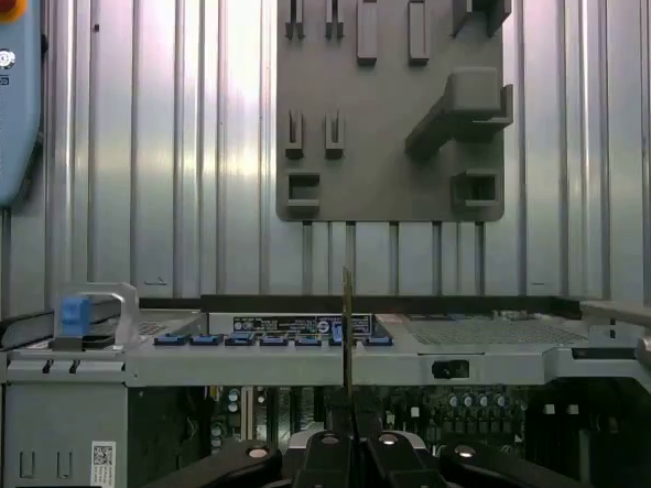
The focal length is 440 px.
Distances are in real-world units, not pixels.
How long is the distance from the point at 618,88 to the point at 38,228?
1.828ft

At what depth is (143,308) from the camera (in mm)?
392

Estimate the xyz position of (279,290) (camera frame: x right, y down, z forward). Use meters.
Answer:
(-0.042, 0.042, 0.399)

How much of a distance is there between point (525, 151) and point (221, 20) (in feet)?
1.015

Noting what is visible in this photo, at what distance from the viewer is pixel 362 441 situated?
12.3 centimetres

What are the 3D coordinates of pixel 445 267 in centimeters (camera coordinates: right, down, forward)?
(11.0, 2.1, 40.2)

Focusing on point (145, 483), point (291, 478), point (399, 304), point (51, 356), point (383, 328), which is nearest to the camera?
point (291, 478)

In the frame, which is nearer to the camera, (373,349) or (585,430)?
(373,349)

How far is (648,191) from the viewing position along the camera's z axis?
16.01 inches

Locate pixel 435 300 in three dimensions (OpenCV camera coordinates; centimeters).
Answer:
(9.7, 4.9, 38.4)

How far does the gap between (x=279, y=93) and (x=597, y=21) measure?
310mm

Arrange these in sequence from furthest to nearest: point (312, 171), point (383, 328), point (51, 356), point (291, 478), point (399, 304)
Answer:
point (399, 304), point (312, 171), point (383, 328), point (51, 356), point (291, 478)

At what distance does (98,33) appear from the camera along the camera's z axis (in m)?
0.404

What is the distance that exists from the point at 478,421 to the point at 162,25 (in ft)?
1.504

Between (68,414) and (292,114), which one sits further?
(292,114)

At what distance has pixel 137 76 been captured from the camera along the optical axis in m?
0.402

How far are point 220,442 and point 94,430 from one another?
0.157 meters

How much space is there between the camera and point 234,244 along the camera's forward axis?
400 millimetres

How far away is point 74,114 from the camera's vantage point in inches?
15.78

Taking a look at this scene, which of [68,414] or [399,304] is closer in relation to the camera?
[68,414]

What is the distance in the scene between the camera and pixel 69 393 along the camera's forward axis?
0.754ft

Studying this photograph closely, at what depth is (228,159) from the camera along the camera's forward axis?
0.401 meters

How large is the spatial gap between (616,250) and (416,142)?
21.7 cm
